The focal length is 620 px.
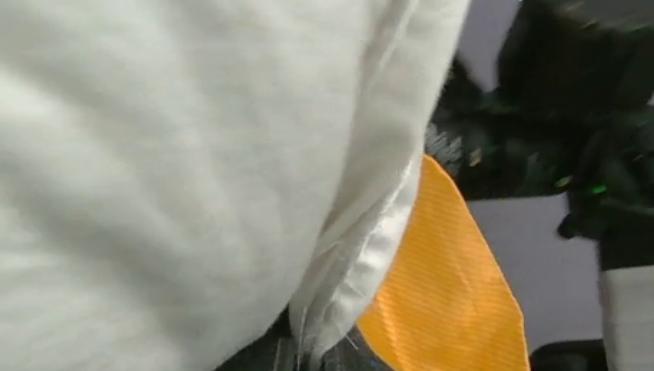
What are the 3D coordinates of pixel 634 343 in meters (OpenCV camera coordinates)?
(0.204, 0.104, 0.403)

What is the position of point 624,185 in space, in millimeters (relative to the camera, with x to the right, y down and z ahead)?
(151, 0, 315)

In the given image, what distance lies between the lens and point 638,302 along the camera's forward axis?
373 mm

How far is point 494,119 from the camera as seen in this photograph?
320 mm

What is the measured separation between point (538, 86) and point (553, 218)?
475 mm

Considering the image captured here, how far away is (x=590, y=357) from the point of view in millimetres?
512

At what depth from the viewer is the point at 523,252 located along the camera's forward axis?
30.00 inches

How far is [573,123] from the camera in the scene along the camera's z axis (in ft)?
1.027

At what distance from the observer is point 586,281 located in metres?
0.754

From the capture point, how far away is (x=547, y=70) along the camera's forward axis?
0.286 m

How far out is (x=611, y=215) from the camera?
12.47 inches

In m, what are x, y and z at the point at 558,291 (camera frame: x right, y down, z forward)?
(0.291, 0.133, 0.770)

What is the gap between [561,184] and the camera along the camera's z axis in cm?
33.7
